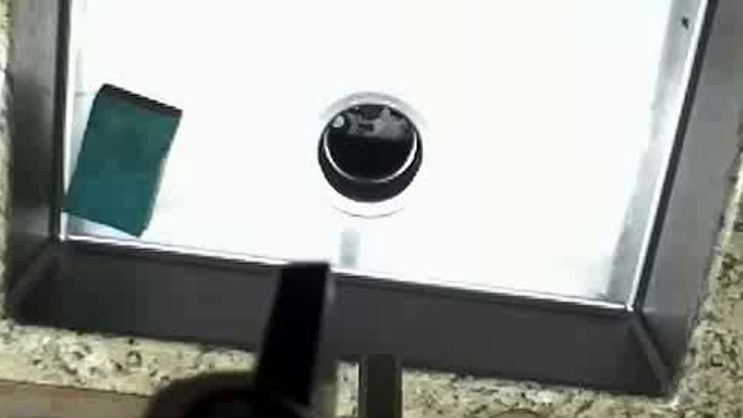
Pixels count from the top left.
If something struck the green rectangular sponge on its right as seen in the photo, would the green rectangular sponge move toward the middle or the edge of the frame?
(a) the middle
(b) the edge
b
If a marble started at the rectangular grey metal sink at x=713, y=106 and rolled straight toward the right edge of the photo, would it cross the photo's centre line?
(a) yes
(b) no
b
